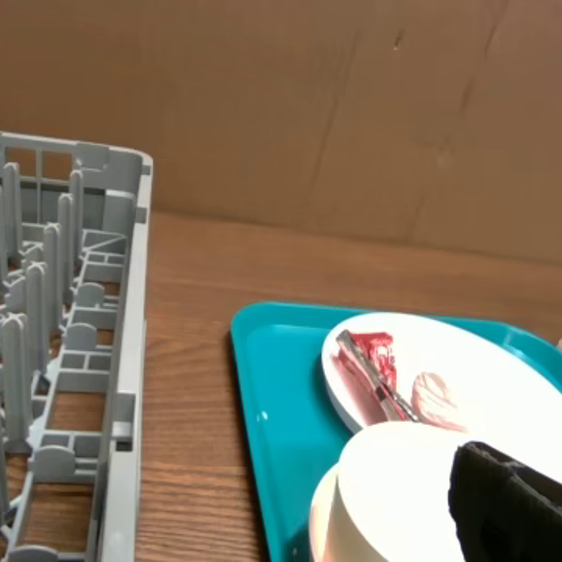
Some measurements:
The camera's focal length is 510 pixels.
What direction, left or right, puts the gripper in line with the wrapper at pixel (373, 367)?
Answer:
I'd say right.
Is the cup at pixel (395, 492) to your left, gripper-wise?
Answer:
no
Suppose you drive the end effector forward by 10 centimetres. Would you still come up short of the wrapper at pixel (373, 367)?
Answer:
yes
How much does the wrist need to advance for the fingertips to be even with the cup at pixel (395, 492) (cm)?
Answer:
6.8 centimetres along the approach axis.
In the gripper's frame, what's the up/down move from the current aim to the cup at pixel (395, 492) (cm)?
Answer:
Target offset 8.5 centimetres down.
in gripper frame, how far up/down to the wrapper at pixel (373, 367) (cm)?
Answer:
Move the gripper 13.7 centimetres down.
